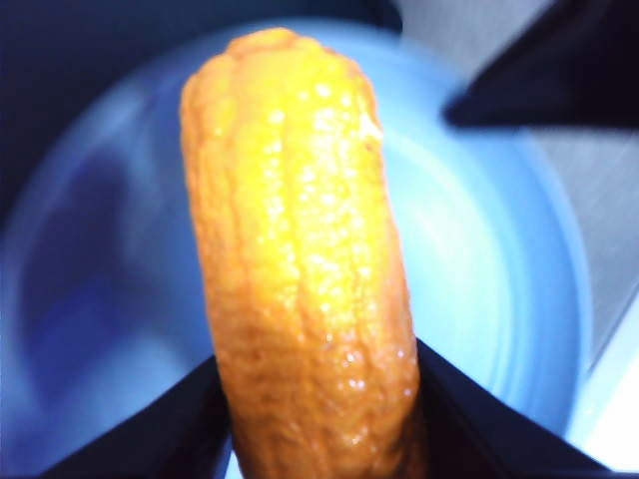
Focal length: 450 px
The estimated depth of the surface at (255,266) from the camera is 9 cm.
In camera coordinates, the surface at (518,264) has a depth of 24 cm.
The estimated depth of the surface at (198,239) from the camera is 9 cm.
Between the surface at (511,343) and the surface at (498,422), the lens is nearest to the surface at (498,422).
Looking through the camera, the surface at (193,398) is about 9 cm away.
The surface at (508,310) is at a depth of 23 cm.
